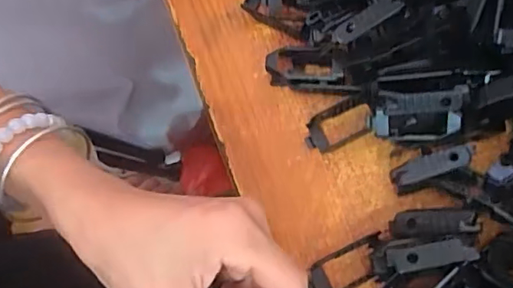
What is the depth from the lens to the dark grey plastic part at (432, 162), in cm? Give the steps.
Opposite edges: (391, 178), (473, 151)
Actual size across the line of sight ≈ 4.8 cm
Size in the image = sqrt((473 - 391)^2 + (178 - 151)^2) = 86 px
Focal length ≈ 510 px
Distance from the camera = focal length * actual size / size in the image = 510 * 4.8 / 86 = 28.5 cm
